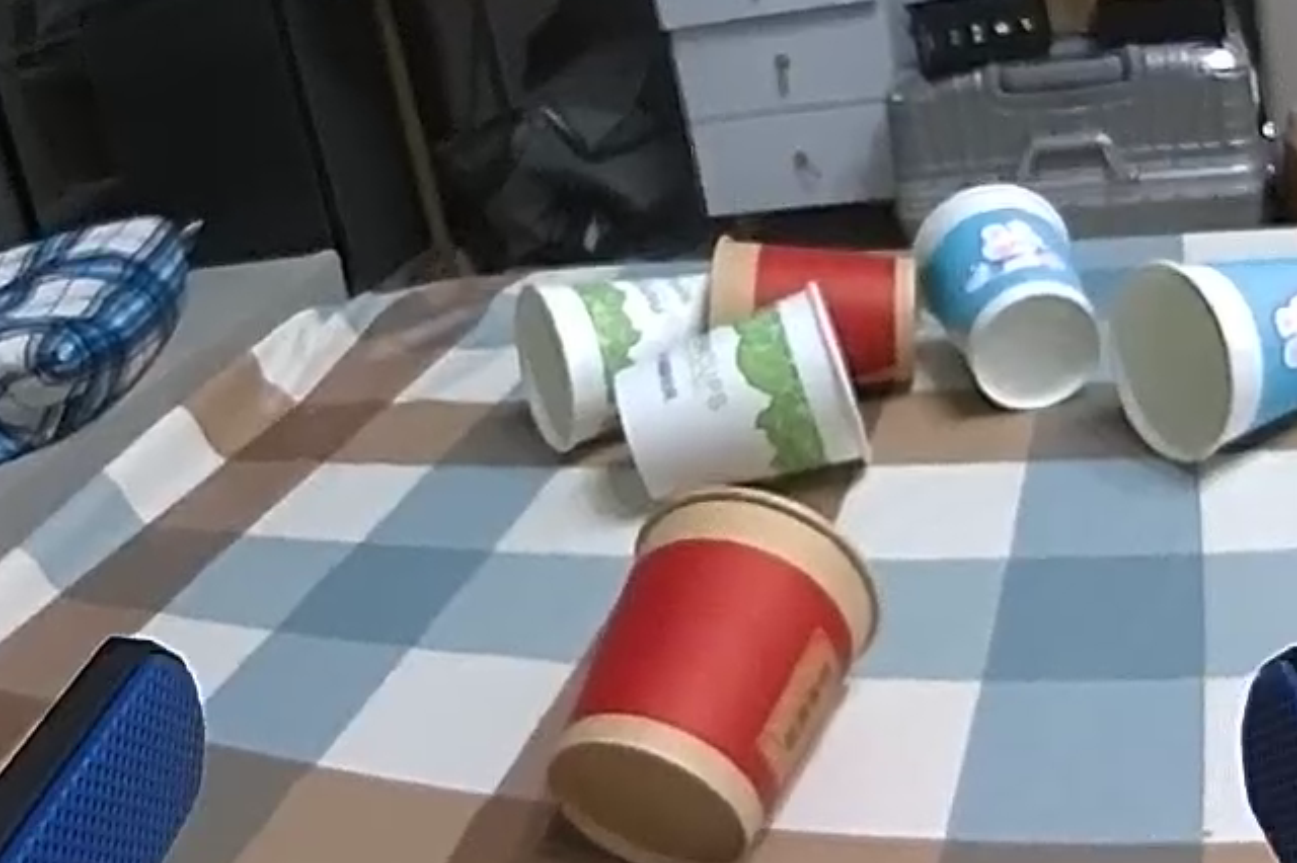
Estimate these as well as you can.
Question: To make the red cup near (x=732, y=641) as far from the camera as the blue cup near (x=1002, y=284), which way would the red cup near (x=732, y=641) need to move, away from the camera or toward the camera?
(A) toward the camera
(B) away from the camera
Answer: (B) away from the camera

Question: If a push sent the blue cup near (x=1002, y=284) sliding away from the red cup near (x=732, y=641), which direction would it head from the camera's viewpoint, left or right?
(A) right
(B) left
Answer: (A) right

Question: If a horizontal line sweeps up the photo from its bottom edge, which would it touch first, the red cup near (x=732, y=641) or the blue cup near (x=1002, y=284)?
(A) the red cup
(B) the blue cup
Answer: (A) the red cup

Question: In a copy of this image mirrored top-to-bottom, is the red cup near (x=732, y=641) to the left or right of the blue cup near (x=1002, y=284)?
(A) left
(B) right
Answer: (A) left

